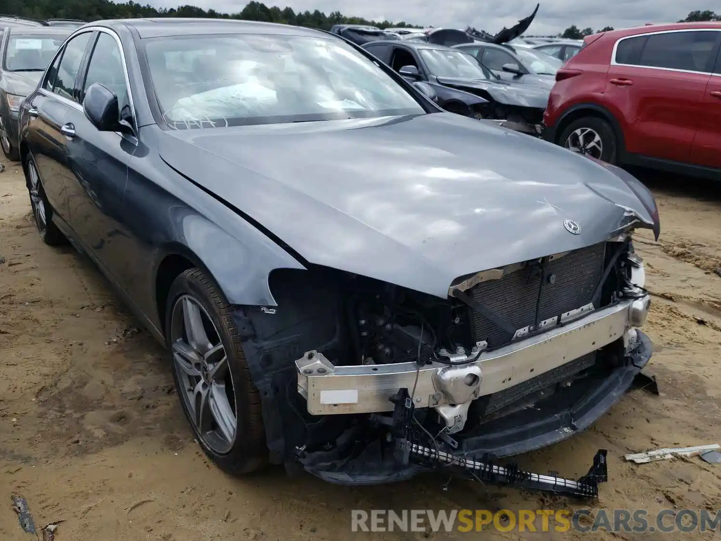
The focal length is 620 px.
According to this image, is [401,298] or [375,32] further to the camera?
[375,32]

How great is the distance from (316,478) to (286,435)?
496 mm

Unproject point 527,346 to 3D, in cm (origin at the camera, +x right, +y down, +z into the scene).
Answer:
(56, 25, 207)

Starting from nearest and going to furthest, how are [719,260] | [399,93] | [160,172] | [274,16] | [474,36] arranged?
1. [160,172]
2. [399,93]
3. [719,260]
4. [474,36]
5. [274,16]

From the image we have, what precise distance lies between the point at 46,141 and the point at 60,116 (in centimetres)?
30

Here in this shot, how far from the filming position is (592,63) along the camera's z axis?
6.86 m

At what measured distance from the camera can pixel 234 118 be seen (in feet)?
9.46

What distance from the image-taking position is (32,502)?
7.69ft

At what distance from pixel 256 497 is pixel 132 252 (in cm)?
121

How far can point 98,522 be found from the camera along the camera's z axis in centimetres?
224

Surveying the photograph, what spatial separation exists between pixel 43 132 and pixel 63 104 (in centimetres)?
33

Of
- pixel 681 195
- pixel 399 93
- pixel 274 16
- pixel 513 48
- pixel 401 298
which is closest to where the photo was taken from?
pixel 401 298

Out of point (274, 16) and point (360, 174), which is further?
point (274, 16)

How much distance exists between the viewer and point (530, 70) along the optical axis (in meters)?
10.6

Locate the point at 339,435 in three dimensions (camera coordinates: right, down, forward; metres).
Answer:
(-0.07, 0.56, 2.11)

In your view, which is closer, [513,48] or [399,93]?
[399,93]

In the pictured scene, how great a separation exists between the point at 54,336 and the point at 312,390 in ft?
7.89

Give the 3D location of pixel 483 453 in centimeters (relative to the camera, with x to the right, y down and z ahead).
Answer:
(41, 61, 206)

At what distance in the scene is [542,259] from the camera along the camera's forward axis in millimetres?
2162

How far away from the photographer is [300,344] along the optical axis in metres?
2.04

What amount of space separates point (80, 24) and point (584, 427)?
14.0 meters

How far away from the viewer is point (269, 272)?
6.51 feet

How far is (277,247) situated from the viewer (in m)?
2.00
